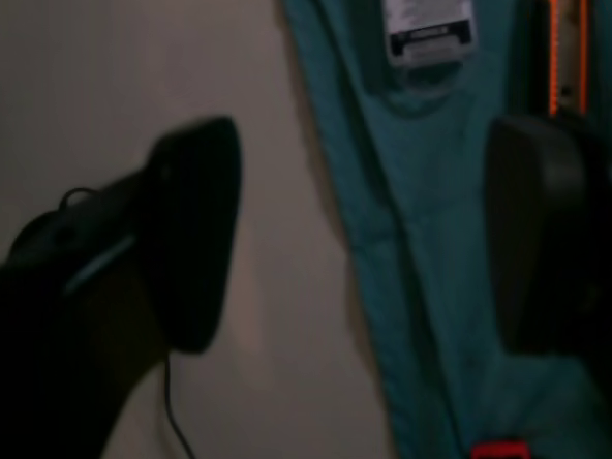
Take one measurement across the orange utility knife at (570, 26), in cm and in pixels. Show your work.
Physical span ≈ 2.9 cm
Edge pixels: (533, 26), (592, 26)
Span in pixels = 592 − 533 = 59 px
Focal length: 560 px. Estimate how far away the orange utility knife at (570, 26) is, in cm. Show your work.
Distance from the camera = focal length × physical span ÷ span in pixels = 560 × 2.9 ÷ 59 = 27.5 cm
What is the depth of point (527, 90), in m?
0.30
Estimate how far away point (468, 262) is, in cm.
30.1
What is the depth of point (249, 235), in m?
0.34
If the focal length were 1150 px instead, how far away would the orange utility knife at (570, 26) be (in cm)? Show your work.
Distance from the camera = focal length × physical span ÷ span in pixels = 1150 × 2.9 ÷ 59 = 56.5 cm
